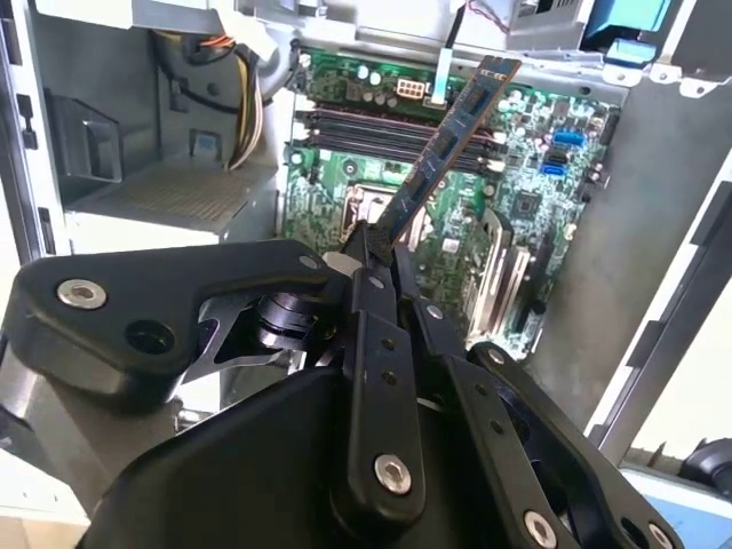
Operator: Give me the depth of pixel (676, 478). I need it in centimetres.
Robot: 51.3
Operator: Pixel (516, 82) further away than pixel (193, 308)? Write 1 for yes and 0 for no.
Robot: 1
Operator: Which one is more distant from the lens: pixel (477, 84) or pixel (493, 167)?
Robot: pixel (493, 167)
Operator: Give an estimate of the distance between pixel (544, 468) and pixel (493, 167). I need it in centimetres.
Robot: 28.0
